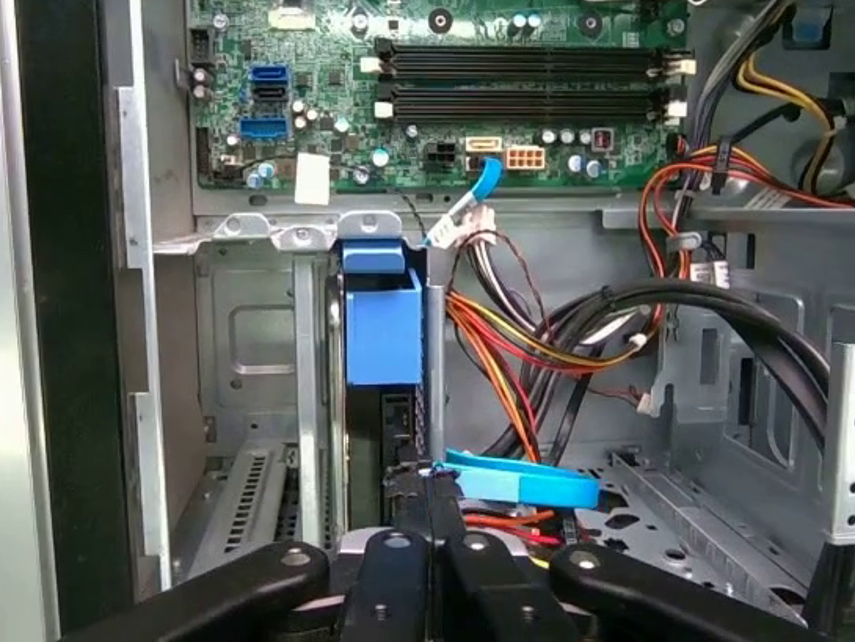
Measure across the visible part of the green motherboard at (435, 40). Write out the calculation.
Real size ≈ 24.6 cm
Endpoints: (190, 40), (686, 40)
Size in the image = 686 - 190 = 496 px
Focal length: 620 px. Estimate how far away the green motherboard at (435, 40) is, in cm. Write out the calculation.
Distance from the camera = focal length × real size / size in the image = 620 × 24.6 / 496 = 30.8 cm
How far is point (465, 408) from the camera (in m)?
0.34
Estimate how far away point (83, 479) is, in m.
0.15
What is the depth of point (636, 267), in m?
0.33
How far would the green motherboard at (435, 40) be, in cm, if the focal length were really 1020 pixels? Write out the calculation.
Distance from the camera = focal length × real size / size in the image = 1020 × 24.6 / 496 = 50.6 cm
